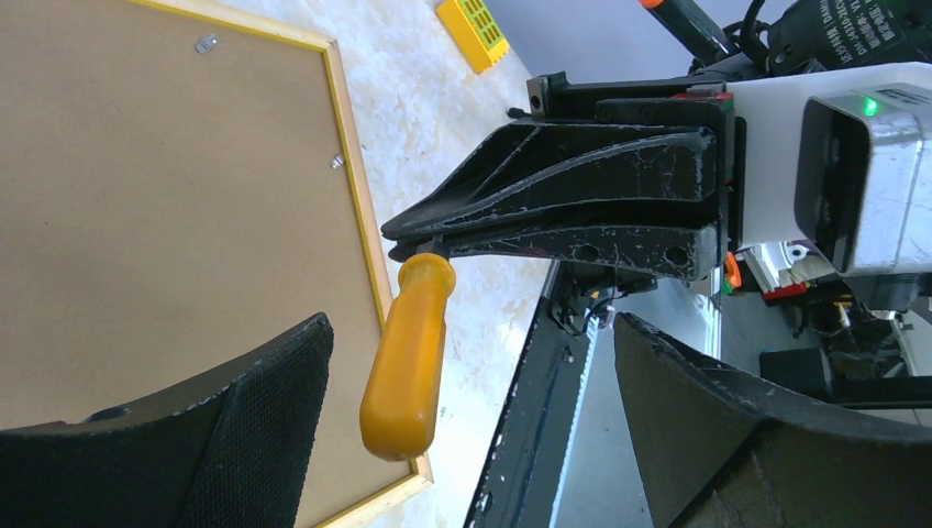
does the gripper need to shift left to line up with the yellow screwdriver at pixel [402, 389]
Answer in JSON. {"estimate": true}
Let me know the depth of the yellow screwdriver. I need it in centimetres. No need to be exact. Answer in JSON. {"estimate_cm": 10}
